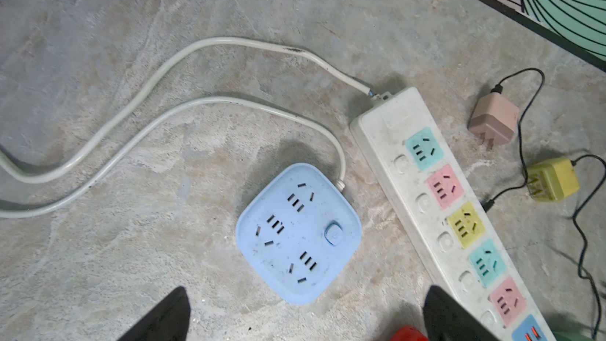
Q: How far in the gripper's pointing direction does the blue square socket at (297, 233) lie beyond the fingertips? Use a full sentence.
A: The approach depth from the fingertips to the blue square socket at (297, 233) is about 103 mm.
Q: If I'm looking through this camera, how far away is the white power strip at (450, 220)? Use a full sentence.
A: The picture puts the white power strip at (450, 220) at a depth of 252 mm.
Q: To center the gripper on the white power strip at (450, 220), go left or right? Use a full sentence.
A: The side of the gripper that the white power strip at (450, 220) is on is the right.
Q: I need to line up with the blue square socket at (297, 233). How far sideways? Use a full sentence.
A: For the fingers to line up with the blue square socket at (297, 233), the hand should shift 8 mm to the left.
